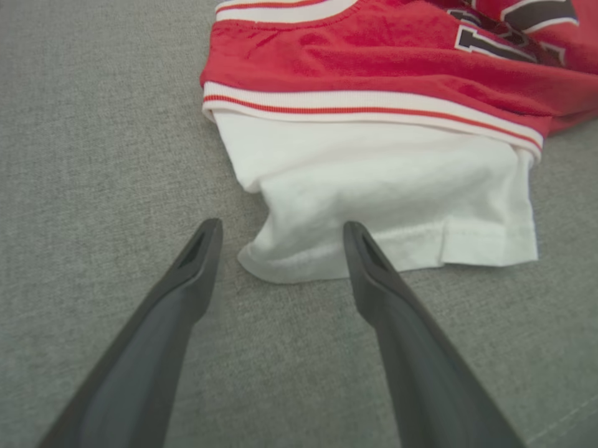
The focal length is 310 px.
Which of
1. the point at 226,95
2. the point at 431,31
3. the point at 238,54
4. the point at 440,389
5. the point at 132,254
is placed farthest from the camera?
the point at 431,31

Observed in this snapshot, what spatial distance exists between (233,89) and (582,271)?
177 millimetres

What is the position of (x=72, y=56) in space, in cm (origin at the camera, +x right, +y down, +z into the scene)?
(-12.7, -9.4, 15.4)

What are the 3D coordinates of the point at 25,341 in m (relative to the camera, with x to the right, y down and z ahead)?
(-0.088, 0.038, 0.089)

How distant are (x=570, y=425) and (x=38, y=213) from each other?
0.725ft

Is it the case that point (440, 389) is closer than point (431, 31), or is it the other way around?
point (440, 389)

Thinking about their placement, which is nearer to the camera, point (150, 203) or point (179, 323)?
point (179, 323)

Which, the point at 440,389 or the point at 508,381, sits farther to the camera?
the point at 508,381

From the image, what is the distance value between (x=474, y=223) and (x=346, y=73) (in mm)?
98

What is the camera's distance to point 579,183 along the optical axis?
0.528 ft

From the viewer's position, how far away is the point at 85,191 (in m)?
0.115

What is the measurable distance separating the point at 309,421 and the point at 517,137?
0.144 m

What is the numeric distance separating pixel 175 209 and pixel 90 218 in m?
0.032

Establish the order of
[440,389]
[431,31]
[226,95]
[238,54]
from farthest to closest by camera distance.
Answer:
[431,31] → [238,54] → [226,95] → [440,389]

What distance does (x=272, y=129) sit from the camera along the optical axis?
0.435ft

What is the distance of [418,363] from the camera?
2.52 inches

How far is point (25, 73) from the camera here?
0.143 metres

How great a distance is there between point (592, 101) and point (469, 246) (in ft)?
0.374

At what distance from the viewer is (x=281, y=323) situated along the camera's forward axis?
0.108 meters

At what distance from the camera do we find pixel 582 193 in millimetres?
159

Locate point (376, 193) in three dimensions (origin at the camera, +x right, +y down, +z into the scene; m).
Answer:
(0.027, -0.011, 0.109)

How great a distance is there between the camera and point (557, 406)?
4.74 inches

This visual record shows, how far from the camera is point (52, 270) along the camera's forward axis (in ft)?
0.327
